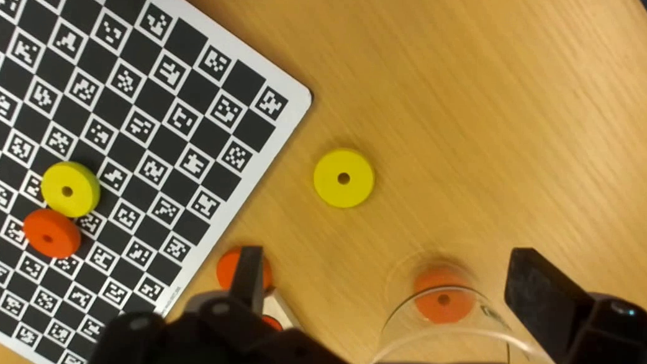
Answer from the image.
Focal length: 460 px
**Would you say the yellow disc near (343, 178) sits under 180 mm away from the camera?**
no

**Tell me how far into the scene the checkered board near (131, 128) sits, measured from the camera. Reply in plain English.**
That's 280 mm.

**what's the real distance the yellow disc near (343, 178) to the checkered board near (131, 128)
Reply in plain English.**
I'd say 135 mm.

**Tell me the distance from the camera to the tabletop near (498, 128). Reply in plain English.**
Close to 267 mm.

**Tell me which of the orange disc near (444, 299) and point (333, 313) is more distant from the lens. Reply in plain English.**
Point (333, 313) sits farther back.

